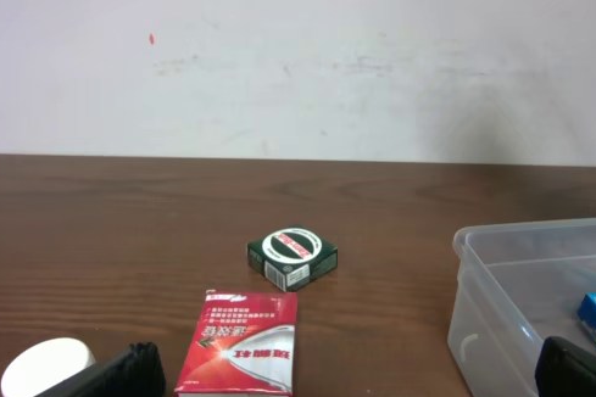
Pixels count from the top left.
Which way should the container at pixel (x=534, y=263) slide to reach the nearer side edge of the photo, right or left? -> Right.
Should a rope on the white round cap at pixel (x=60, y=357) be pulled leftwards to centre it in the frame? -> No.
